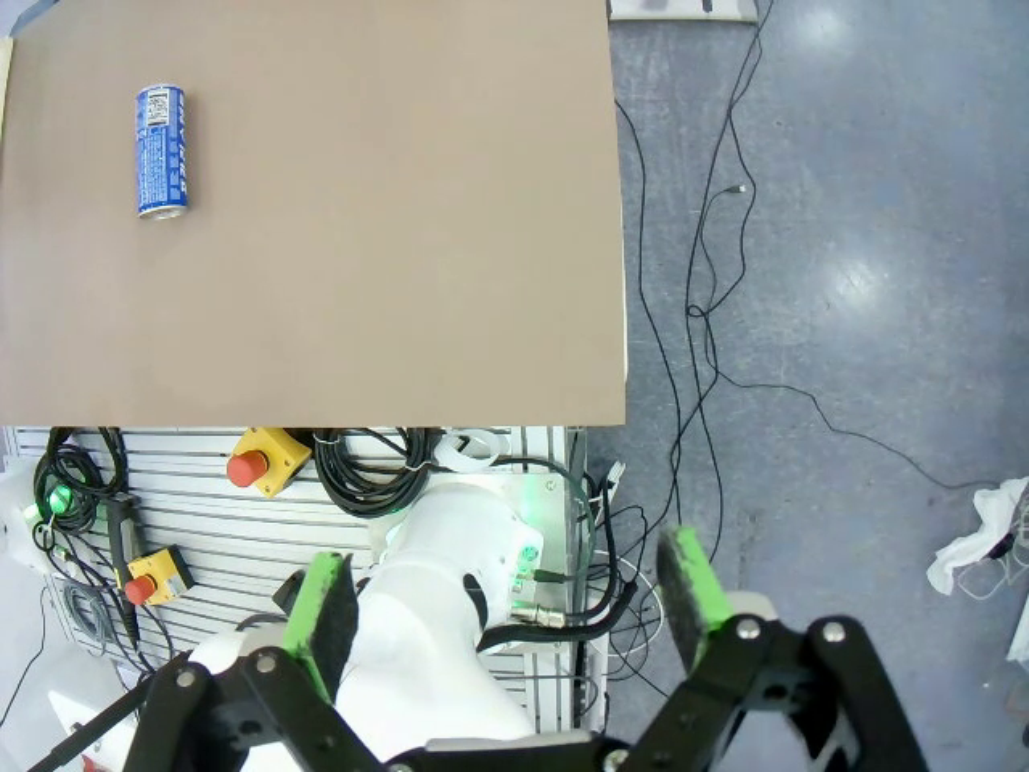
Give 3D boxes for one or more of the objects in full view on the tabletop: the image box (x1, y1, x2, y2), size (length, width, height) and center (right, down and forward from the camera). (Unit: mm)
- blue can: [135, 84, 188, 219]; [138, 53, 52]; [-337, -232, 467] mm

